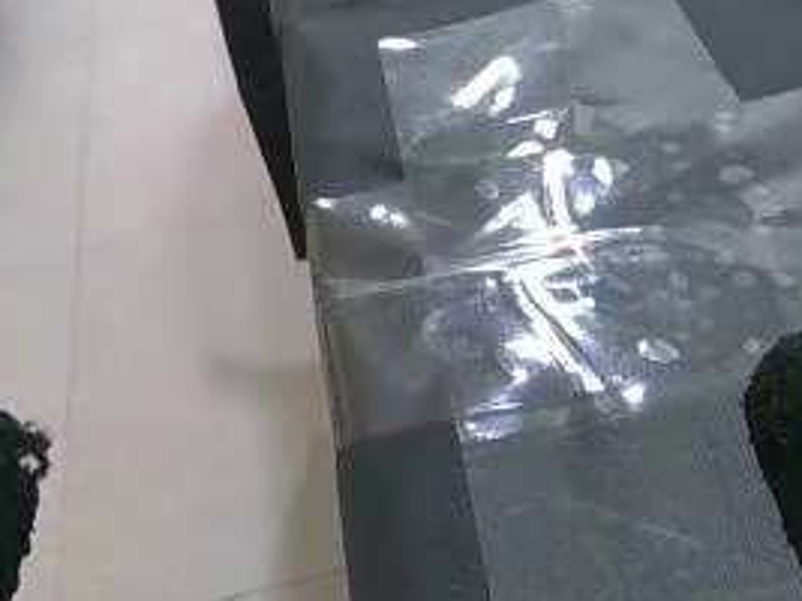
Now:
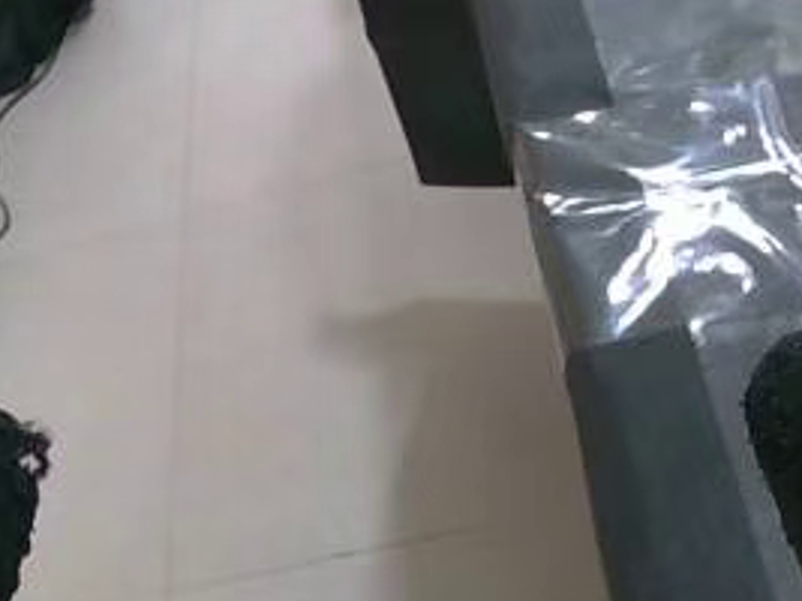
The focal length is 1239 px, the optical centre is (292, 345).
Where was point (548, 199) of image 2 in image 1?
[332, 281]
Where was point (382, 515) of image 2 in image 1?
[274, 555]
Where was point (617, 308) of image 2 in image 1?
[391, 396]
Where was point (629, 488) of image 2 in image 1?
[384, 593]
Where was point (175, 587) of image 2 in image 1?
out of view
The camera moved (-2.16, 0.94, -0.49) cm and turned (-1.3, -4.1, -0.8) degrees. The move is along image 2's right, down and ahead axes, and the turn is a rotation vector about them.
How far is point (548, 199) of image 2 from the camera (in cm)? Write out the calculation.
In image 1: (332, 281)
Lens distortion: small
Corrected for the turn = (332, 281) rotated by (1.3, 4.1, 0.8) degrees = (422, 254)
Parallax in x = 422 - 548 = -126 px
Pixels from centre = 422 - 292 = 130 px
Depth = (focal length * move right - pixels from centre * move ahead) / parallax = (1239 * (-2.16) - 130 * (-0.49)) / (-126) = (-2676.24 - (-63.7)) / (-126) = -2612.54 / (-126) = 20.7 cm
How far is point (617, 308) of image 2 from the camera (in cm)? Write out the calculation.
In image 1: (391, 396)
Lens distortion: small
Corrected for the turn = (391, 396) rotated by (1.3, 4.1, 0.8) degrees = (480, 370)
Parallax in x = 480 - 617 = -137 px
Pixels from centre = 480 - 292 = 188 px
Depth = (focal length * move right - pixels from centre * move ahead) / parallax = (1239 * (-2.16) - 188 * (-0.49)) / (-137) = (-2676.24 - (-92.12)) / (-137) = -2584.12 / (-137) = 18.9 cm
